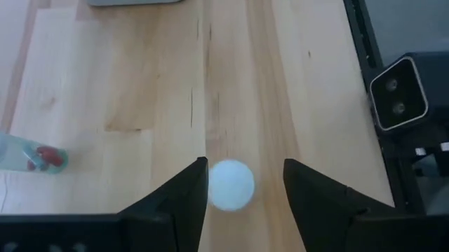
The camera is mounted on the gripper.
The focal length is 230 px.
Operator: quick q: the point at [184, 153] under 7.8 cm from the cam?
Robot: No
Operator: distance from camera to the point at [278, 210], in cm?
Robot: 17.5 cm
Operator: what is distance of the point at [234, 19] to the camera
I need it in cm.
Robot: 22.4 cm
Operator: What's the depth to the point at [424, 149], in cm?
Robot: 15.8 cm
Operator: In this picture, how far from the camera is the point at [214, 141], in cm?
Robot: 19.2 cm
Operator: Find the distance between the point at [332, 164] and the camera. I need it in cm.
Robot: 18.2 cm
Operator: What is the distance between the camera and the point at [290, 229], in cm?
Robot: 17.1 cm
